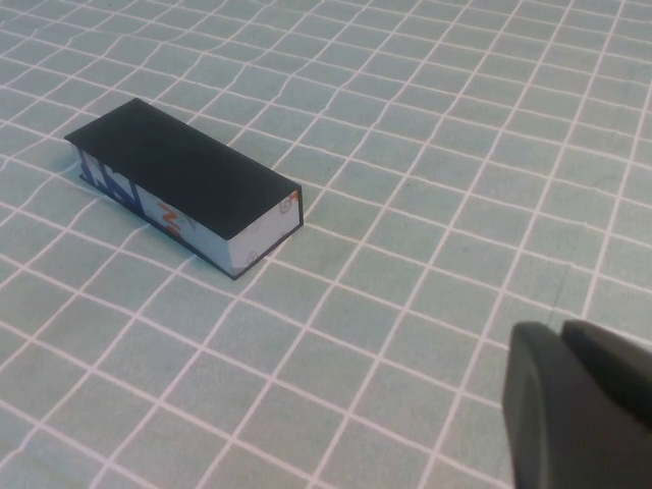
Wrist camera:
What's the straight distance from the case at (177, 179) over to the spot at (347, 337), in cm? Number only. 15.8
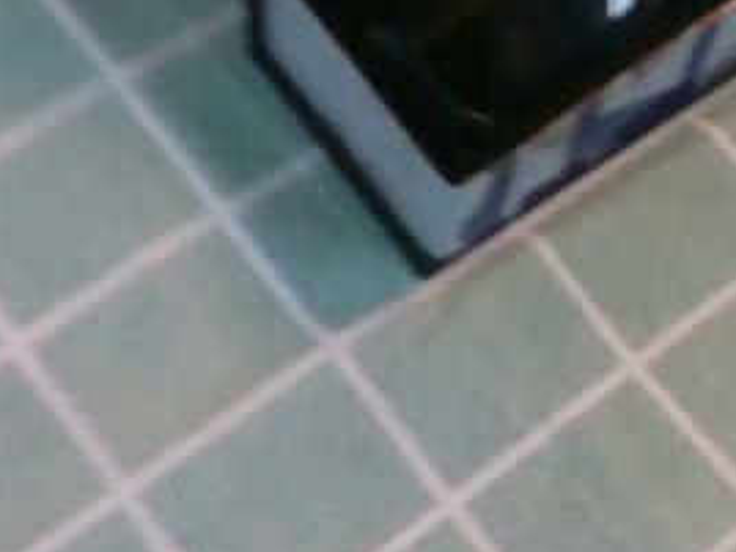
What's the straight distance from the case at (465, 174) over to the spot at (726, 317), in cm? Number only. 6.7
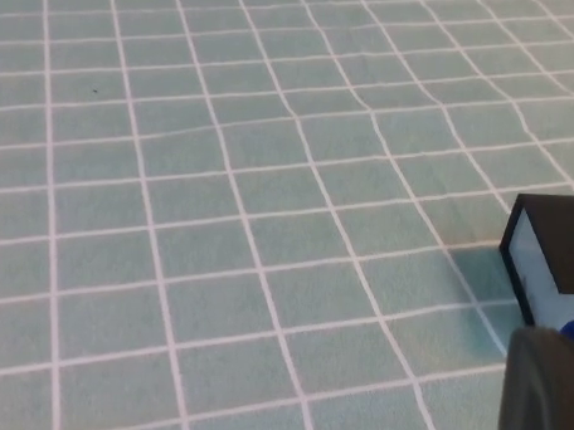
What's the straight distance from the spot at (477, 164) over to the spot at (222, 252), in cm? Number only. 16.3
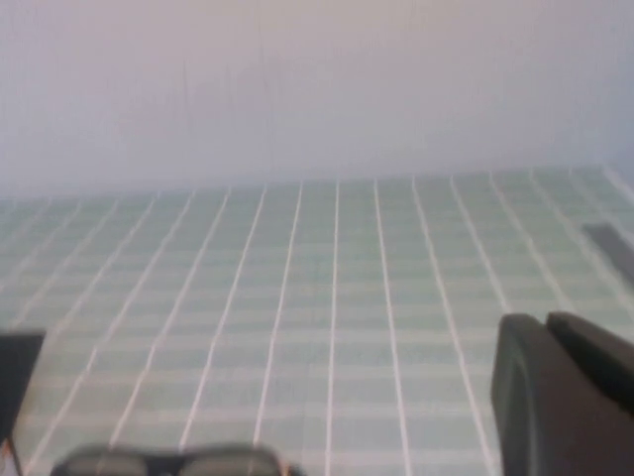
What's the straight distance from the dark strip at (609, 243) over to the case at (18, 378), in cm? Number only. 53.7
